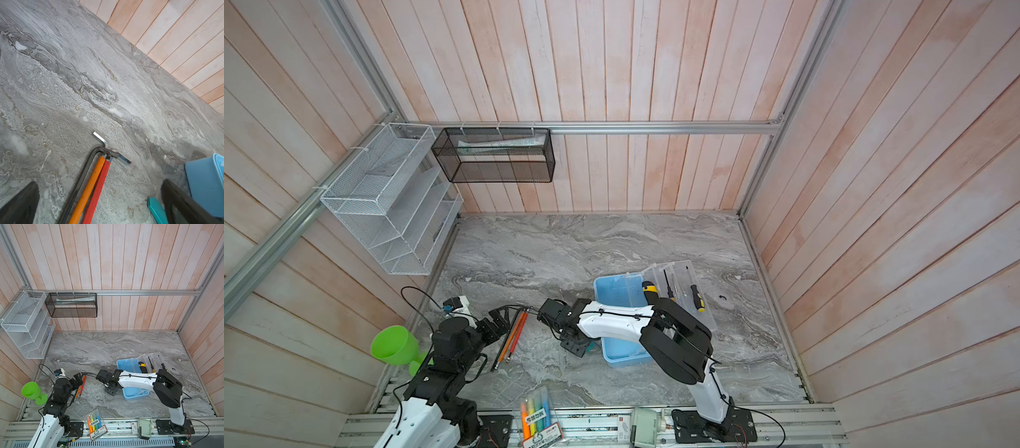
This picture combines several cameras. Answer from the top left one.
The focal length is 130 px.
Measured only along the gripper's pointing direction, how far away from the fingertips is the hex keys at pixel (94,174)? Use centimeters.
Still 7.8 centimeters.
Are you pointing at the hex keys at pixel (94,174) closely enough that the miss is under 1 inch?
No.
